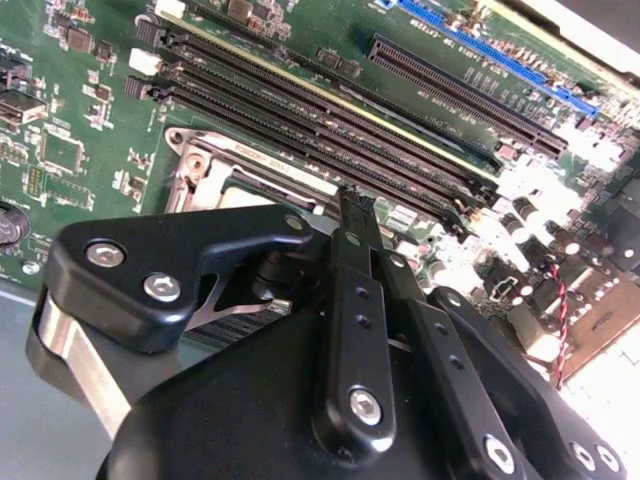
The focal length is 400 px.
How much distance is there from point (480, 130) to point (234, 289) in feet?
0.40

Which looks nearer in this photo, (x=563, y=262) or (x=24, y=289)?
(x=563, y=262)

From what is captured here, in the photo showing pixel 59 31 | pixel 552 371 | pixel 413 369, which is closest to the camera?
pixel 413 369

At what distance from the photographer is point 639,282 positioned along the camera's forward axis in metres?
0.17

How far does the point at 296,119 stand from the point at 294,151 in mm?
13

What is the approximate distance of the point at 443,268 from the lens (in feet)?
0.64

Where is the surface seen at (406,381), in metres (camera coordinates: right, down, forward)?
(0.018, 0.030, 0.082)

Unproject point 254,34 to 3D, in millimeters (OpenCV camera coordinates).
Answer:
(-24, -75, 145)

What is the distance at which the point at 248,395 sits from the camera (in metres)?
0.06

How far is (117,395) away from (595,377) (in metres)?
0.20

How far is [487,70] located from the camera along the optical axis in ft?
0.50

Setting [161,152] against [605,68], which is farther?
[161,152]

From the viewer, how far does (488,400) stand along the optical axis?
0.08 meters

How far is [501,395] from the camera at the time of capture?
0.10m

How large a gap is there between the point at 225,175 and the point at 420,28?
0.10 meters

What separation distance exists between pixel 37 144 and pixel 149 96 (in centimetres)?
6.7

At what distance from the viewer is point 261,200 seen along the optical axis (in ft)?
0.57

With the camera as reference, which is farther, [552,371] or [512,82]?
[552,371]

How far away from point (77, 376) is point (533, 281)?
7.78 inches

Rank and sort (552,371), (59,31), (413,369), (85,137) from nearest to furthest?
(413,369)
(59,31)
(85,137)
(552,371)

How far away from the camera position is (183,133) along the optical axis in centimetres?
16.8

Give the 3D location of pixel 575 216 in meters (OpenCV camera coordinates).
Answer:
(0.121, -0.010, 0.184)

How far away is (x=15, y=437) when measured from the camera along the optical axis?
0.538 feet
